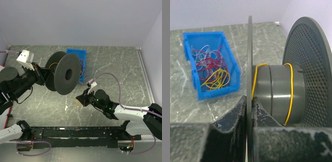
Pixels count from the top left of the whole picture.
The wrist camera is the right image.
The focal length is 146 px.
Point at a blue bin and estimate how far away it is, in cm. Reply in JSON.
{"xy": [219, 92], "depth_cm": 51.8}
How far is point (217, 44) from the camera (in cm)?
61.3
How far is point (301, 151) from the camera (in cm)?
3.1
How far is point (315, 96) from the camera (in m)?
0.14
